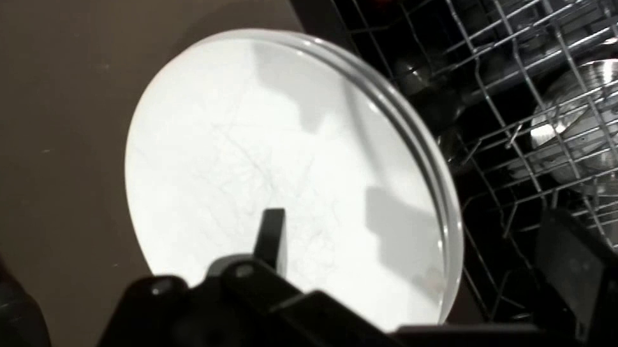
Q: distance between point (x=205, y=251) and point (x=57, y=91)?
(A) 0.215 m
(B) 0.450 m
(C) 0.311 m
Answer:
A
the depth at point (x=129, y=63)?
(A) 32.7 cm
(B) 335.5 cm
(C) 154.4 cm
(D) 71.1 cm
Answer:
A
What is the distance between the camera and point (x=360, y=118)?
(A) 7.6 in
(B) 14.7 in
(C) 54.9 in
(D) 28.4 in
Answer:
A
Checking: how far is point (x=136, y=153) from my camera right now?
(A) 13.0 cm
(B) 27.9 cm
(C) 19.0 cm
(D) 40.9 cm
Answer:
B
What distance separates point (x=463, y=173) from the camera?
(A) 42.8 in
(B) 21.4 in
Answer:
B
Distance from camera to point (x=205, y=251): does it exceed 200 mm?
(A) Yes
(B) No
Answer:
A
